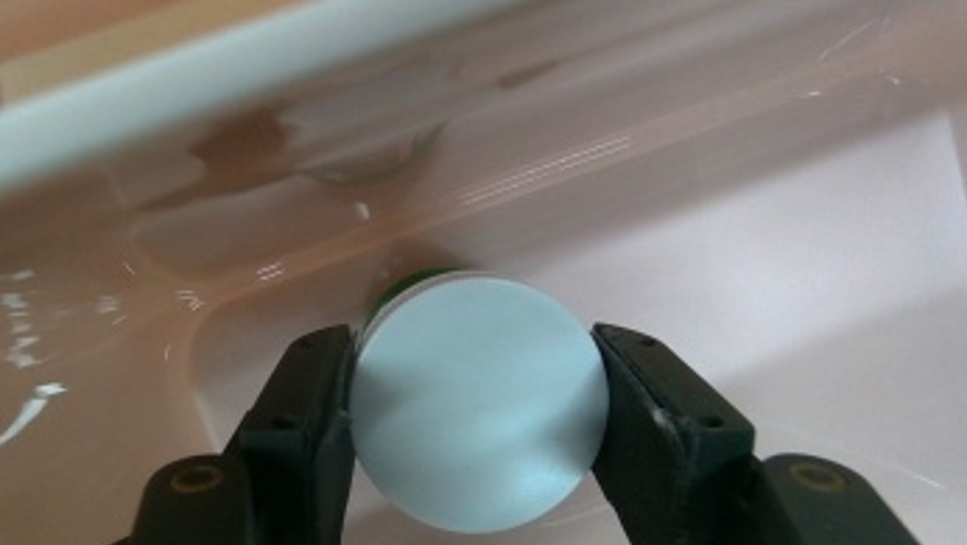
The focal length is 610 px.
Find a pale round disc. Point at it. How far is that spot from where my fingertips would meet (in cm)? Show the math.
Where the fingertips would meet: at (465, 375), depth ≈ 11.4 cm
Pale round disc: at (476, 381), depth ≈ 8.8 cm
Forward = object depth - fingertip depth = 8.8 - 11.4 = -2.6 cm
Right of the fingertips ≈ -0.1 cm
Down from the fingertips ≈ -0.1 cm
Total distance = √(forward² + right² + down²) = √((-2.6)² + (-0.1)² + (-0.1)²) = 2.6 cm
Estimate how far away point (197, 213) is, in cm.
14.3
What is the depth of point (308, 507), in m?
0.07
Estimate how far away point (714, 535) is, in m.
0.07
